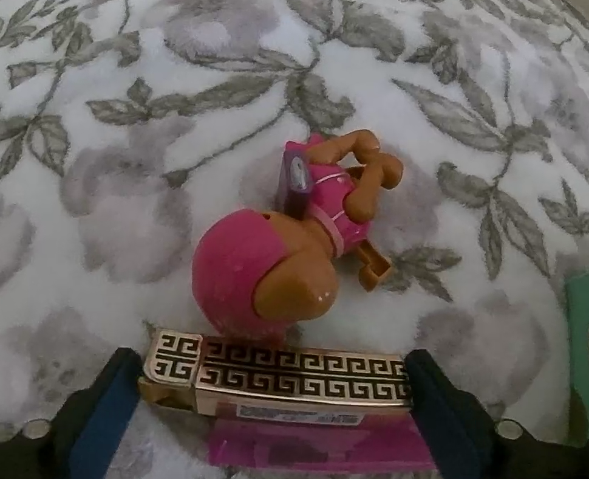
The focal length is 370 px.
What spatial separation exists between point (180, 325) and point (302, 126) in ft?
0.300

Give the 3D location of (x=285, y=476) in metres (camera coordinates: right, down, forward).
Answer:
(-0.002, 0.078, 0.107)

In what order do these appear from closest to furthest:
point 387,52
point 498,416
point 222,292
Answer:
1. point 222,292
2. point 498,416
3. point 387,52

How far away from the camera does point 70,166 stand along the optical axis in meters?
0.132

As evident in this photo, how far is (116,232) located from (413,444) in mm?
128

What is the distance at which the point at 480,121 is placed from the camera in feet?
0.540

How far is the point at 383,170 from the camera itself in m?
0.119

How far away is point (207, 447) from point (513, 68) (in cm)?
23.4

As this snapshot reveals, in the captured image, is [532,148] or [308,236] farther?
[532,148]

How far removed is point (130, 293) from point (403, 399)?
0.315ft

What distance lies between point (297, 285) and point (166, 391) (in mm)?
49

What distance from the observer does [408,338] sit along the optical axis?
127mm

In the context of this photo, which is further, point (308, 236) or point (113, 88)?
point (113, 88)

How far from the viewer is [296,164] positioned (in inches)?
4.52

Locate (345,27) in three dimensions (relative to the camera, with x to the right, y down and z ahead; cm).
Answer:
(2.7, -10.6, 16.5)

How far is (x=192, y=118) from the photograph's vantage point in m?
0.145

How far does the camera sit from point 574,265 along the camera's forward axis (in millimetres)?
147

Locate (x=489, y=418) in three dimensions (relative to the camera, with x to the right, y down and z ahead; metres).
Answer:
(0.049, 0.043, 0.075)

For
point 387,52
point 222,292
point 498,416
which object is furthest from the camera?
point 387,52

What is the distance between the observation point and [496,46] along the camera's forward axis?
191 mm

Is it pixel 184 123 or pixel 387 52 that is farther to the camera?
pixel 387 52

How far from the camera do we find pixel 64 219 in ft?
0.411

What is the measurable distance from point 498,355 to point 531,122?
0.130 meters
